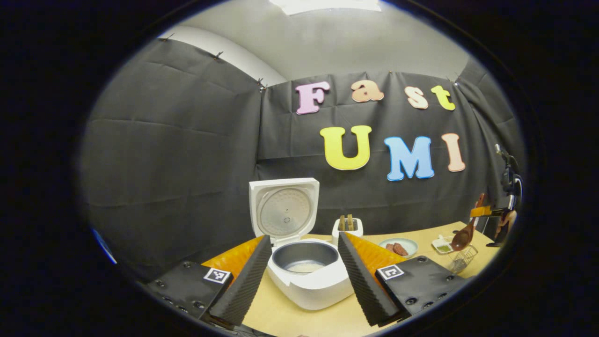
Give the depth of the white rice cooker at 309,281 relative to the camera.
24.0 cm
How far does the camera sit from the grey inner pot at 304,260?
51.5 cm
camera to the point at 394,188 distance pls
80.8 cm
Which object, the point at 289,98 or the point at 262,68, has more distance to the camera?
the point at 262,68
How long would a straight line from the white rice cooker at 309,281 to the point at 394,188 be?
82.1 cm
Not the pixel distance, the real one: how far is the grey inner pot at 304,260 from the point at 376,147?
84.1 cm
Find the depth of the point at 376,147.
87.3 cm
